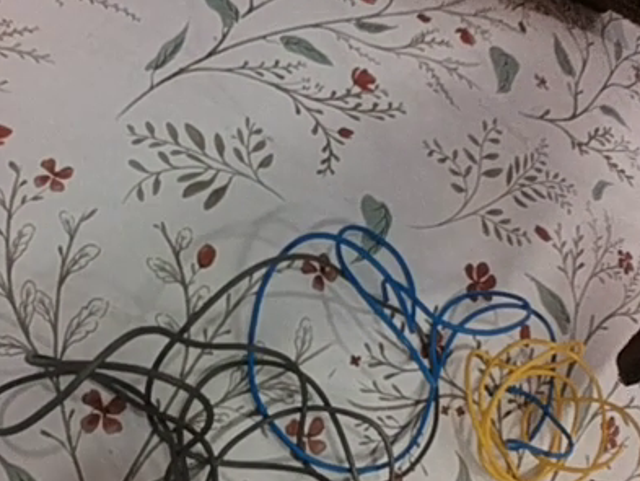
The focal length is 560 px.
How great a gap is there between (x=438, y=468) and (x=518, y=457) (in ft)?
0.127

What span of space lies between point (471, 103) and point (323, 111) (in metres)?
0.079

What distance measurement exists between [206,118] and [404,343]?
0.104m

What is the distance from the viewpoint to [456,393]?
0.191 metres

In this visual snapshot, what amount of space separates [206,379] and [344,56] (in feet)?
0.468

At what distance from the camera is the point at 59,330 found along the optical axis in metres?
0.146

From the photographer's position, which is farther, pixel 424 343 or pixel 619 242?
pixel 619 242

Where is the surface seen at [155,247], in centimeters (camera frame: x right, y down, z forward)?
(-5.1, 0.2, 16.6)

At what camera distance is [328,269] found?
0.187 meters

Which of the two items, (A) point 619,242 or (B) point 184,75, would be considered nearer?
(B) point 184,75

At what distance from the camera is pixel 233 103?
0.641ft

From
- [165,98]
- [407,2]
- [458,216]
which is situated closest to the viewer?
[165,98]

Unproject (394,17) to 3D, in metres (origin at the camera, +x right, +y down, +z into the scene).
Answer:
(0.037, -0.105, 0.247)

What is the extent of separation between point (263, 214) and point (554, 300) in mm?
132

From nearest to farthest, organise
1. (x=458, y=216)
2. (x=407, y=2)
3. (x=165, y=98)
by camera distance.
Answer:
(x=165, y=98)
(x=458, y=216)
(x=407, y=2)

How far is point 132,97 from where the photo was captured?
181 millimetres

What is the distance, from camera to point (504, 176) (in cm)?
23.7

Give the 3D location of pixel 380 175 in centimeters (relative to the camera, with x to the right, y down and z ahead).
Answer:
(2.3, -2.5, 20.9)

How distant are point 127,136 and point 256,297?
6.9 cm

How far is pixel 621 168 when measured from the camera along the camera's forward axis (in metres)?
0.283

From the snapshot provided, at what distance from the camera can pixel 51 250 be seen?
0.153m

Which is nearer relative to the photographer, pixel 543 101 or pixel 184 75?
pixel 184 75

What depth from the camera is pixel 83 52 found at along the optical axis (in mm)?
180
